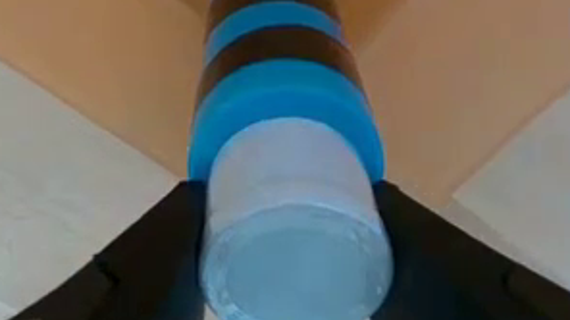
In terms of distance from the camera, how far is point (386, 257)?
84 mm

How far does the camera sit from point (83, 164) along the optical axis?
20.7 centimetres

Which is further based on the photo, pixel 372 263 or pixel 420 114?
pixel 420 114

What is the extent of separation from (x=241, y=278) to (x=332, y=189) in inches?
0.64

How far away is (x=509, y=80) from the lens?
7.85 inches

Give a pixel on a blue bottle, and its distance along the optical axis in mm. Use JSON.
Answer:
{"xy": [280, 178], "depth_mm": 82}

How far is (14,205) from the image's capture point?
21.4 cm

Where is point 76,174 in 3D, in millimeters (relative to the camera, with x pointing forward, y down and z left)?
(208, 5, 71)

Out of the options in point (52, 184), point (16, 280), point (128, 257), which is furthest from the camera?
point (16, 280)

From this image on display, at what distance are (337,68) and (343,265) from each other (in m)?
0.04

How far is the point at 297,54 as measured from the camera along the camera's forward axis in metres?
0.10

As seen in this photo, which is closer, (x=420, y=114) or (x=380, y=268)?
(x=380, y=268)

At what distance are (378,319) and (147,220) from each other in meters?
0.04

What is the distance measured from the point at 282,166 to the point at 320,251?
0.040 ft

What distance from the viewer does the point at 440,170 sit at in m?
0.22

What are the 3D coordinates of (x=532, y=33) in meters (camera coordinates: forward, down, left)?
(0.192, -0.038, -0.074)

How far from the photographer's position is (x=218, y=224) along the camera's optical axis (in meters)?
0.08

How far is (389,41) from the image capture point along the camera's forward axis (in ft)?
0.62
